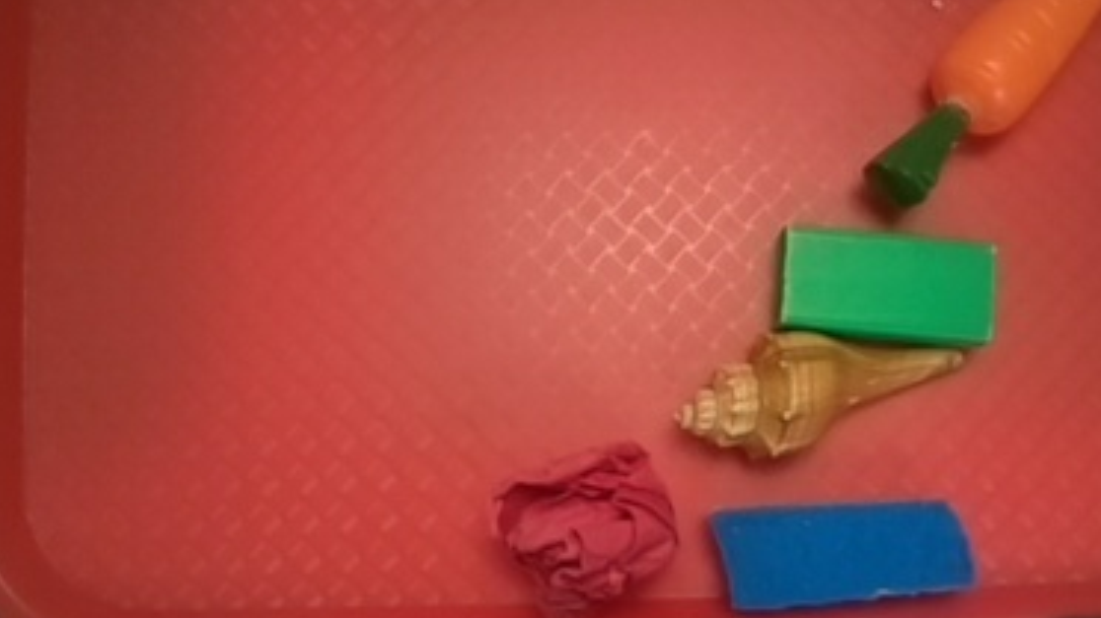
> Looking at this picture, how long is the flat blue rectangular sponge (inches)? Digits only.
2.9
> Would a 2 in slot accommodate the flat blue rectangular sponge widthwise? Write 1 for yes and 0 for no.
1
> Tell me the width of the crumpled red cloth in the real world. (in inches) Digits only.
1.8
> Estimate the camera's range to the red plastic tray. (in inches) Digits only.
11.4
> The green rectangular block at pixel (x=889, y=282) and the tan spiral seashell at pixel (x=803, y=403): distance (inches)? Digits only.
1.7
